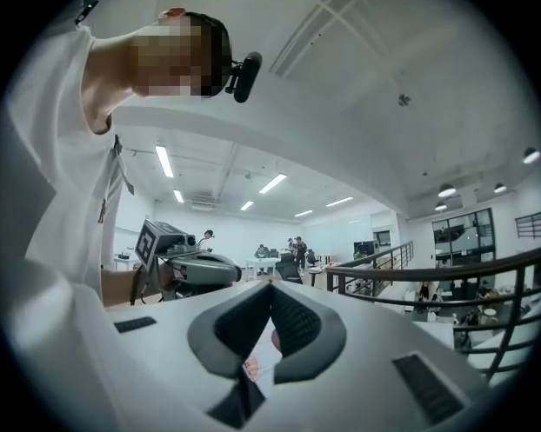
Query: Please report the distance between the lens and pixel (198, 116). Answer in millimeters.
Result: 792 mm
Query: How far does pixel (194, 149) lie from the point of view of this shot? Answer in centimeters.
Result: 273.2 cm
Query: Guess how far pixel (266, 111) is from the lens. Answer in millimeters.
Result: 1115 mm
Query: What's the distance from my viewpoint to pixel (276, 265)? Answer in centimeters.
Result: 234.9 cm
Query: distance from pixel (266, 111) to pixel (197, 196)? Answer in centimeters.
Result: 542.0 cm
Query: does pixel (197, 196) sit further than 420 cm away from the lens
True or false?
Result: True
